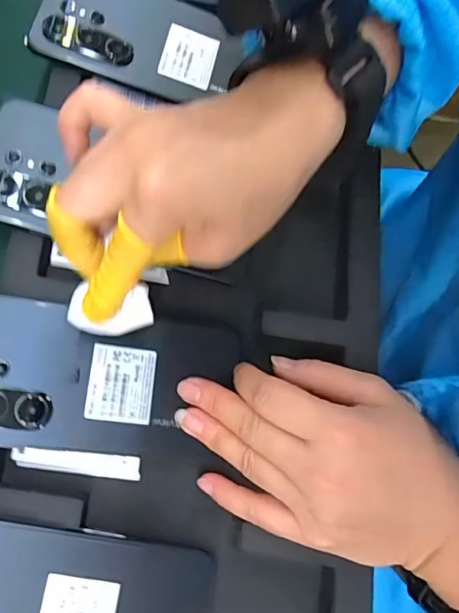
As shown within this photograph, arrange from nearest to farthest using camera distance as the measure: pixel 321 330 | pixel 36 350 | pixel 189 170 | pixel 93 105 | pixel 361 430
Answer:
pixel 189 170 → pixel 93 105 → pixel 361 430 → pixel 36 350 → pixel 321 330

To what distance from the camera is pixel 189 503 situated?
270mm

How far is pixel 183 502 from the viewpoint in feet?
0.885

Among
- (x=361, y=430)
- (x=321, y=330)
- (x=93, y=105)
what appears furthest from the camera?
(x=321, y=330)

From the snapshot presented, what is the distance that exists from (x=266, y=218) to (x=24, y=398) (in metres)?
0.153

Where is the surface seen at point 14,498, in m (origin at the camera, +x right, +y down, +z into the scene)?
(-0.112, 0.098, 0.240)

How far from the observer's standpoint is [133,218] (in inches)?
7.32

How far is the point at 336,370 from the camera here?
0.897 feet

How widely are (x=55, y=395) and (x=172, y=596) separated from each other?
11.9 cm

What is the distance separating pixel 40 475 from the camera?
26.4cm

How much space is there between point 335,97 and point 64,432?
0.206 metres

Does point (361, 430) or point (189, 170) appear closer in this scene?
point (189, 170)

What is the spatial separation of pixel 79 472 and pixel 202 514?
0.071 metres

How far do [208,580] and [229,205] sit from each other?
19.2cm

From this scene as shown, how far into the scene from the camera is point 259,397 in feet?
0.805

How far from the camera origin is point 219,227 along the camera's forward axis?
0.202m

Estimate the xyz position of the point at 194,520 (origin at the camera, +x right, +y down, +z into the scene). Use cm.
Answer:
(-2.1, 11.5, 26.7)

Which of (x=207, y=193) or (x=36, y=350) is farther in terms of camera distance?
(x=36, y=350)

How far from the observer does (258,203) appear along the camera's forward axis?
0.677ft

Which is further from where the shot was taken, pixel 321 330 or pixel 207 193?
pixel 321 330

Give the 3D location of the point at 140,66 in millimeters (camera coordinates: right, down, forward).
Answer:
(-61, -161, 314)

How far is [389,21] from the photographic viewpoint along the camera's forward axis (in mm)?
209

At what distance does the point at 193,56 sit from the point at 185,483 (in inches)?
10.88
